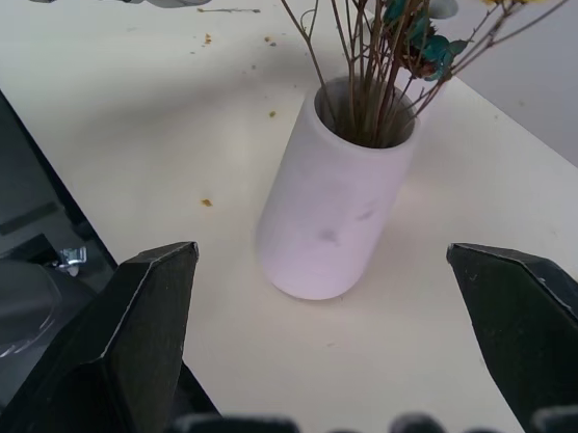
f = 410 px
Q: Need to know the nearer one: the spot at (125, 151) or the spot at (322, 95).
A: spot at (322, 95)
Q: Depth reading at the spot at (27, 295)? (in cm) Round it. Digits only.
A: 45
Q: Report the depth value at the spot at (519, 274). (in cm) Round it. Digits only.
A: 7
Q: How far does the camera sit from the spot at (304, 315)? (in cm) Round it. Digits only.
A: 28
Q: How far is the spot at (399, 145) from where the picture was taken? (in cm) Round it. Digits only.
A: 19
